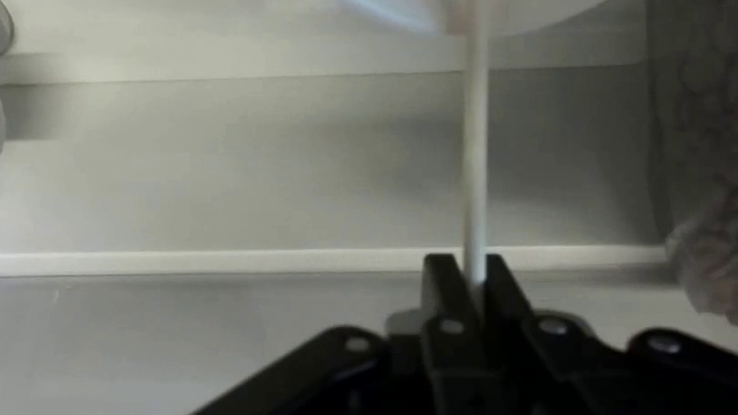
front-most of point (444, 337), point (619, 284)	Point (444, 337).
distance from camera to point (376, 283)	29.3 cm.
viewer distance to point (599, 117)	32.3 cm.
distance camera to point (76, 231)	30.1 cm.
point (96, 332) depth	28.9 cm.
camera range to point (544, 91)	33.2 cm.
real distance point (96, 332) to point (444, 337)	21.6 cm.
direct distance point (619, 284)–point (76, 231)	24.4 cm.
